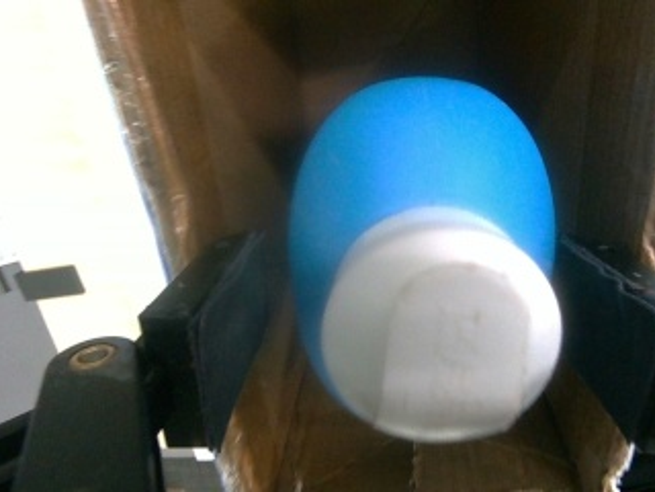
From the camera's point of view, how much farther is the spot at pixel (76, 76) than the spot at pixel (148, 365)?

19.2 cm.

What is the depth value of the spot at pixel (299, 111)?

22.0 cm.

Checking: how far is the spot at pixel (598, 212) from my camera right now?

8.3 cm.

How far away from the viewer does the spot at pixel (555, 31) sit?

11.8 cm.

